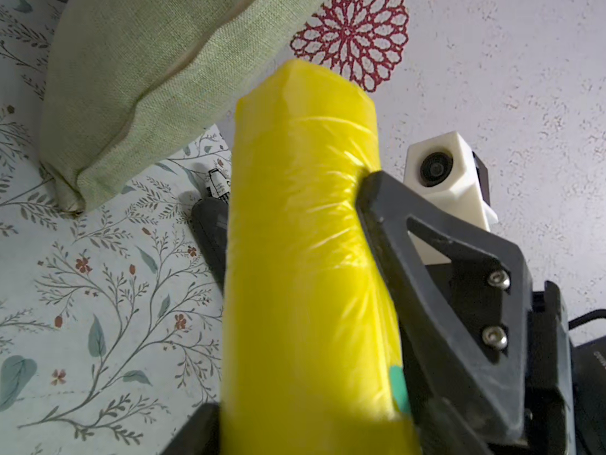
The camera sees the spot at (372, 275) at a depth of 9.5 cm.
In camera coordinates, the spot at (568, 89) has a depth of 53.5 cm.
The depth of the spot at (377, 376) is 8.4 cm.
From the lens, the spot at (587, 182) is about 55.1 cm away.
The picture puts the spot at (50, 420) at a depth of 25.8 cm.
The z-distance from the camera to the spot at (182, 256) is 42.6 cm.
